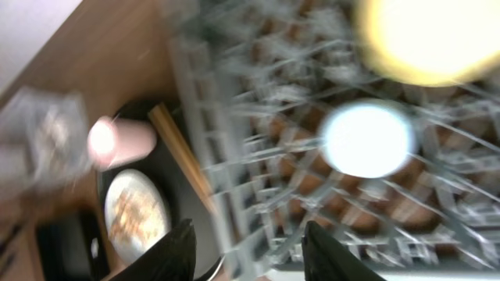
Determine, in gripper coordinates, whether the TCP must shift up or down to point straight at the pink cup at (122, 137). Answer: down
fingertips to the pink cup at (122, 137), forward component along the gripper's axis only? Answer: 31.9 centimetres
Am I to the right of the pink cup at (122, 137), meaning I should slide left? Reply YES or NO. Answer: YES
